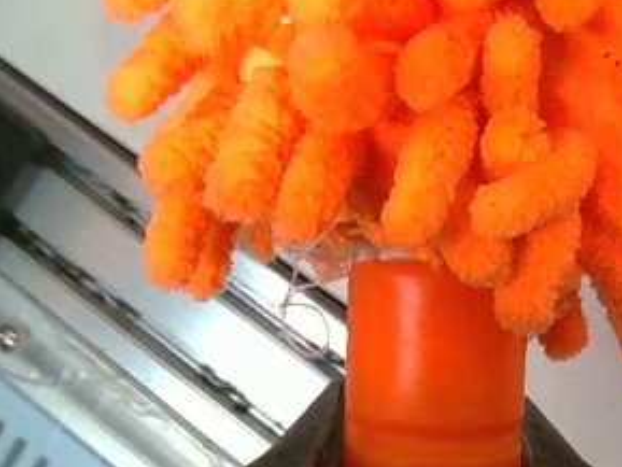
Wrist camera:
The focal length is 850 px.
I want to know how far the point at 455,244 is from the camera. In camera coordinates, the point at 455,244 has a depth of 0.097m.
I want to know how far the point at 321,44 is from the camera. In camera coordinates, the point at 321,44 has a depth of 0.091m.
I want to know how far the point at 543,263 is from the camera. In camera coordinates, the point at 543,263 has a depth of 0.097m.
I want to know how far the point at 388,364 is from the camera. In camera coordinates, the point at 388,364 has a depth of 0.107m.
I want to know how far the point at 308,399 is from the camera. In camera coordinates, the point at 308,399 has a depth of 0.289m.
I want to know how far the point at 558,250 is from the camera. In camera coordinates, the point at 558,250 has a depth of 0.096m.
